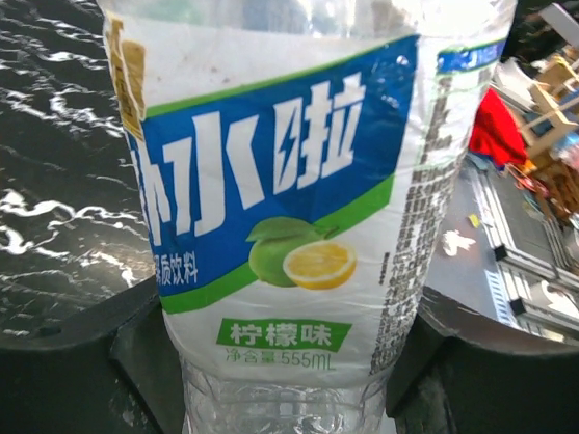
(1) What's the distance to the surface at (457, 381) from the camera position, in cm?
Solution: Roughly 7.1 cm.
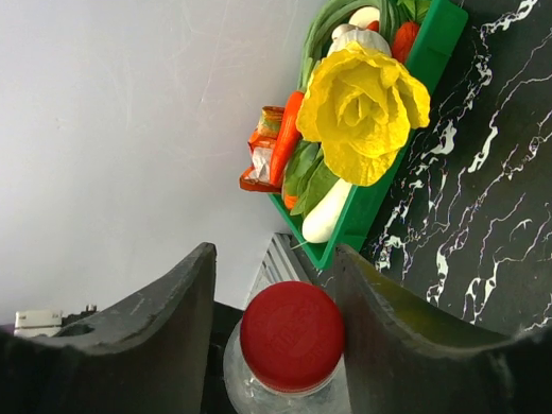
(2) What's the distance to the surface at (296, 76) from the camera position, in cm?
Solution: Roughly 68.2 cm.
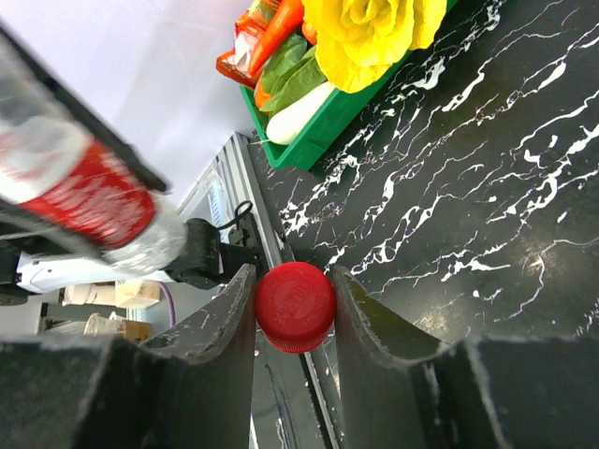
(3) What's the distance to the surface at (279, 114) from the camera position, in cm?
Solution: Roughly 51.4 cm.
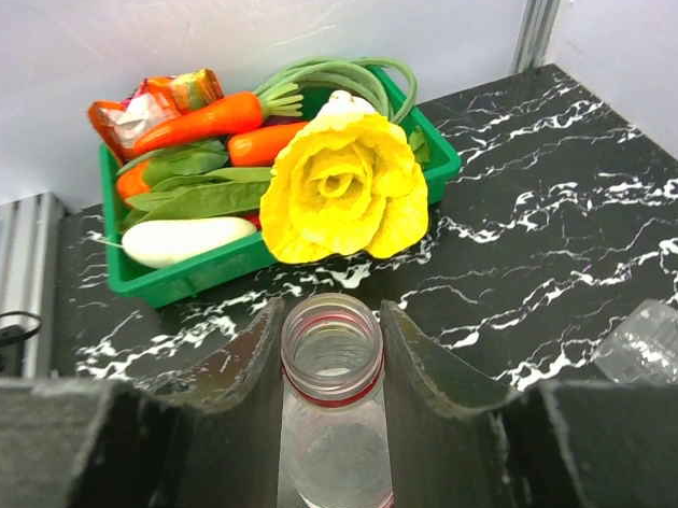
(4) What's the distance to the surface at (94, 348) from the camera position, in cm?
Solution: Roughly 42.6 cm.
